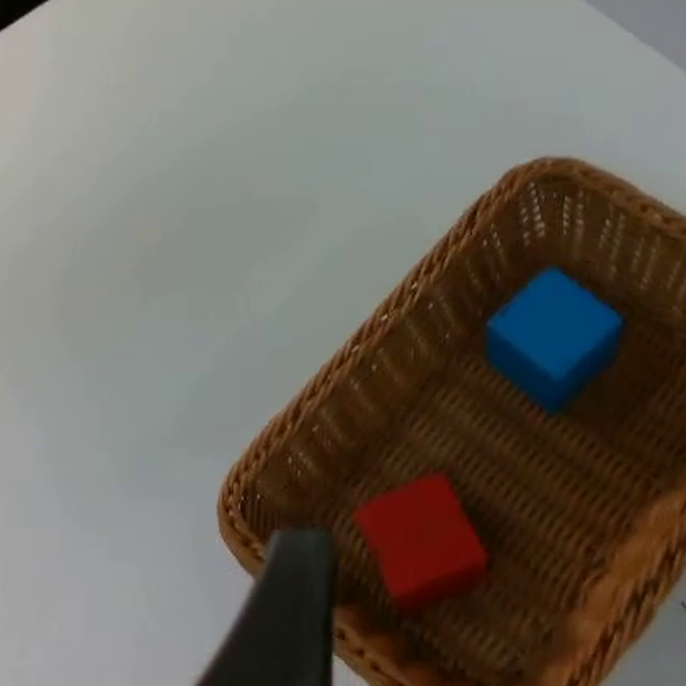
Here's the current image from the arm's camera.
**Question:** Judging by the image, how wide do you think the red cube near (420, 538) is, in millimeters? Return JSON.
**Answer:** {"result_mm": 47}

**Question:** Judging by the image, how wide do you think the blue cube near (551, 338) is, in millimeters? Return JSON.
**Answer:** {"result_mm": 64}

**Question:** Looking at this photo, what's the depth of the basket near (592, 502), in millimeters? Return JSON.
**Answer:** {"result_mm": 529}

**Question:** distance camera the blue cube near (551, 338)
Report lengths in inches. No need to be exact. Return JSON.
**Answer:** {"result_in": 20}

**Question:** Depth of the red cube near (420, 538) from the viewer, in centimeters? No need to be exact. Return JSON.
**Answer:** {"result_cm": 48}

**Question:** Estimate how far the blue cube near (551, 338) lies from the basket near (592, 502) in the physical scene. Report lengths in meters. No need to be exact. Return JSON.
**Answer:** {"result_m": 0.09}

